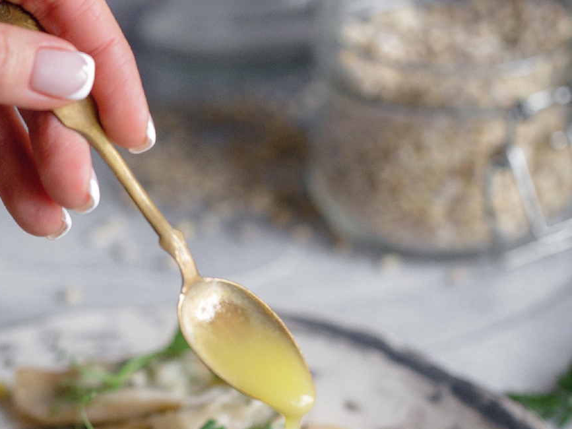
What distance separates the metal clasp on jar from the camera (centimetres)? A rough figure will do. Digits only. -> 51
